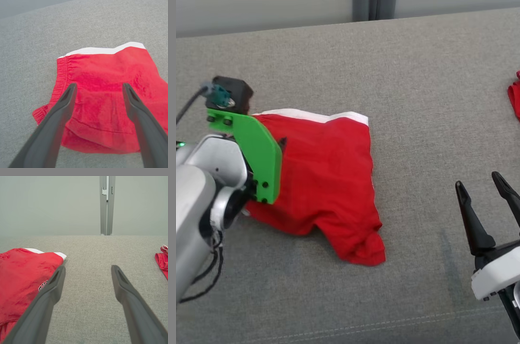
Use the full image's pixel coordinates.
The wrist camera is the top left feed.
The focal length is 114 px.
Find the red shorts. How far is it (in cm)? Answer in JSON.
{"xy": [110, 70], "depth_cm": 18.9}
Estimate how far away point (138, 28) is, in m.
0.272
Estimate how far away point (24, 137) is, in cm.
18.9
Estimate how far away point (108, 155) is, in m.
0.191
